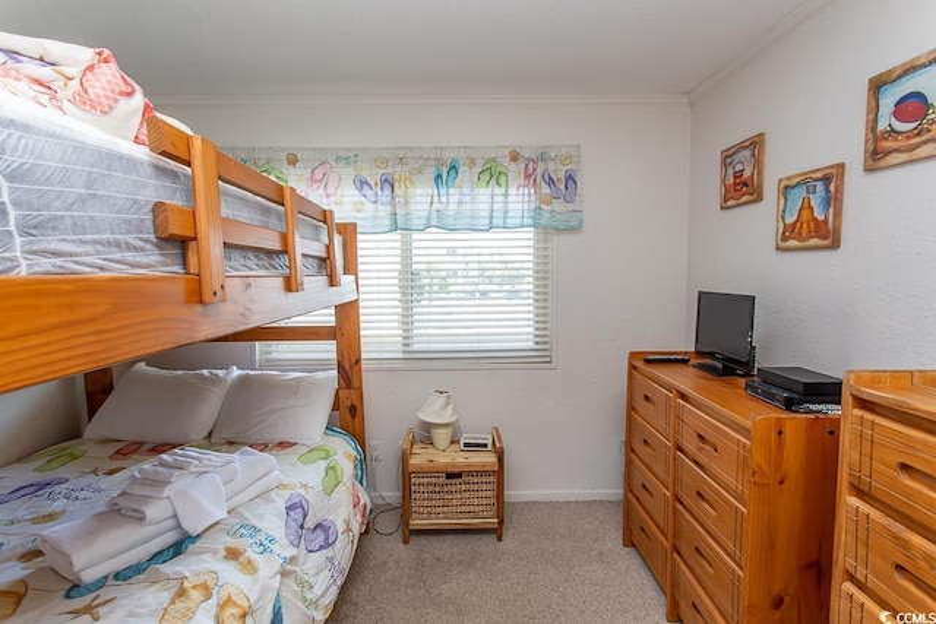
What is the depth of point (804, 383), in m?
1.35
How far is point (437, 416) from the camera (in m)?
2.42
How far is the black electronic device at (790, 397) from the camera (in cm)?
134.0
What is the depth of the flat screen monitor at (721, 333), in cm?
188.5
